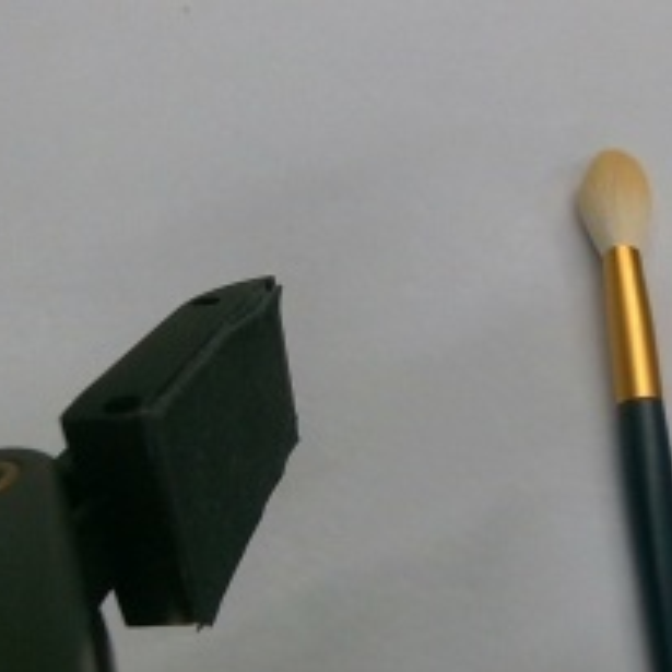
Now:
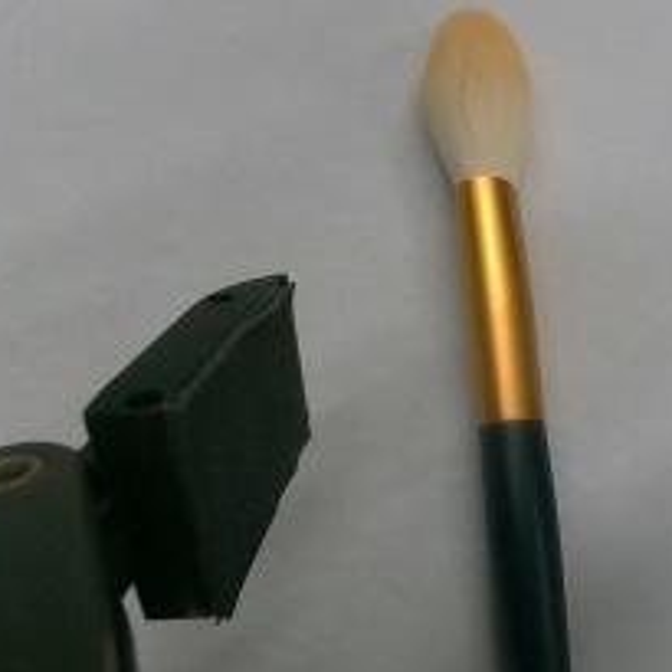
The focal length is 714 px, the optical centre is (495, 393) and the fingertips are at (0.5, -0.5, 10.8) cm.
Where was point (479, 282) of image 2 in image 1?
[620, 310]
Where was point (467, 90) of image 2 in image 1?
[615, 189]
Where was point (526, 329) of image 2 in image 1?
[649, 339]
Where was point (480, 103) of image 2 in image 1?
[623, 198]
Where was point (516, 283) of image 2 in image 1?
[643, 313]
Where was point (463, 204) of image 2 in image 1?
[608, 264]
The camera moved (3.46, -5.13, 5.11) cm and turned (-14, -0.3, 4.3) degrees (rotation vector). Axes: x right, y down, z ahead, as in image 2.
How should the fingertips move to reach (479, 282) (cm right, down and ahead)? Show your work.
Match in image 1: (620, 310)
Lens distortion: small
Corrected for the turn = (620, 310) rotated by (14, 0.3, -4.3) degrees = (618, 114)
Shift in y = 114 − 282 = -168 px
Pixels from centre = 114 − 393 = -279 px
Depth = (focal length × move down − pixels from centre × move ahead) / shift = (714 × (-5.13) − (-279) × 5.11) / (-168) = (-3662.82 − (-1425.69)) / (-168) = -2237.13 / (-168) = 13.3 cm
Right of the camera = (x − centre x) × depth / focal length = (479 − 495) × 13.3 / 714 = -0.3 cm
Down from the camera = (y − centre y) × depth / focal length = (282 − 393) × 13.3 / 714 = -2.1 cm
From the fingertips = (right, down, depth) − fingertips = (-0.3, -2.1, 13.3) − (0.5, -0.5, 10.8) = (-0.8, -1.6, 2.5) cm
Between the fingers? no
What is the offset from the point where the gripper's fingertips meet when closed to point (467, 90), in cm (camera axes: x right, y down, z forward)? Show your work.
Match in image 1: (615, 189)
Lens distortion: small
Corrected for the turn = (615, 189) rotated by (14, 0.3, -4.3) degrees = (608, -29)
Shift in x = 608 − 467 = 141 px
Pixels from centre = 608 − 495 = 113 px
Depth = (focal length × move right − pixels from centre × move ahead) / shift = (714 × 3.46 − 113 × 5.11) / 141 = (2470.44 − 577.43) / 141 = 1893.01 / 141 = 13.4 cm
Right of the camera = (x − centre x) × depth / focal length = (467 − 495) × 13.4 / 714 = -0.5 cm
Down from the camera = (y − centre y) × depth / focal length = (90 − 393) × 13.4 / 714 = -5.7 cm
From the fingertips = (right, down, depth) − fingertips = (-0.5, -5.7, 13.4) − (0.5, -0.5, 10.8) = (-1.0, -5.2, 2.6) cm
Between the fingers? no
